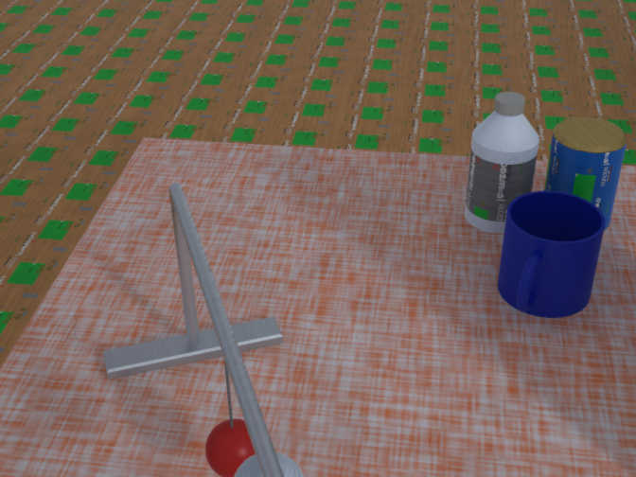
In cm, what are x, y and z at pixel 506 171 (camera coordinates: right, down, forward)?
(19.5, -6.9, 93.4)

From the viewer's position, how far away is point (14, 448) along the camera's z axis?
732 mm

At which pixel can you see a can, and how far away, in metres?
(587, 161), 0.914 metres

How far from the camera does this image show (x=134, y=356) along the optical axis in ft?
2.639

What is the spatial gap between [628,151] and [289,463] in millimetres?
2238

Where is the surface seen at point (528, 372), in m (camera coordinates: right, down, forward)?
(0.186, 0.118, 0.800)

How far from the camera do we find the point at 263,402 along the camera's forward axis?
772 millimetres

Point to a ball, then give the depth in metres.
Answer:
(228, 447), 0.628 metres

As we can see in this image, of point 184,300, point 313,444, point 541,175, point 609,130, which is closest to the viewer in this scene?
point 313,444

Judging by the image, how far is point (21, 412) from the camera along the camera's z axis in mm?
766

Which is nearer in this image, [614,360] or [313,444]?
[313,444]

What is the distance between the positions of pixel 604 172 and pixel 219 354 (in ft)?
1.414

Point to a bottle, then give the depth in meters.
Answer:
[500, 163], 0.930 meters

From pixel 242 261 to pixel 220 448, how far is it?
33.4 cm

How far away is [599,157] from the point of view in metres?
0.910

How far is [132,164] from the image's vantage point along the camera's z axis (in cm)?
111.1

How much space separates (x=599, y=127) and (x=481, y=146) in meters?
0.126

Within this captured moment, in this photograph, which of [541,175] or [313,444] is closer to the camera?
[313,444]

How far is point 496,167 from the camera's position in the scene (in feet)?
3.066

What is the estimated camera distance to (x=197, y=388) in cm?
78.7
